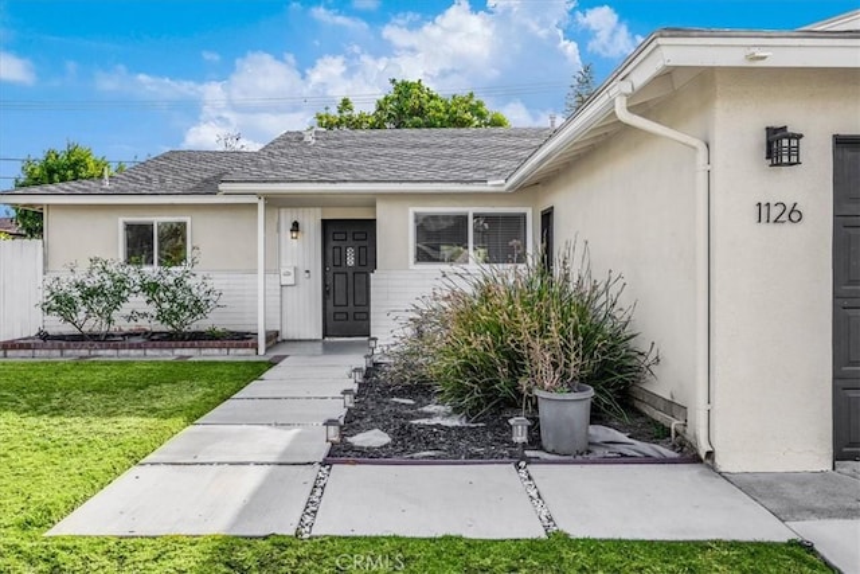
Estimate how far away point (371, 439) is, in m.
4.898
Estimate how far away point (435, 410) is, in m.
5.893
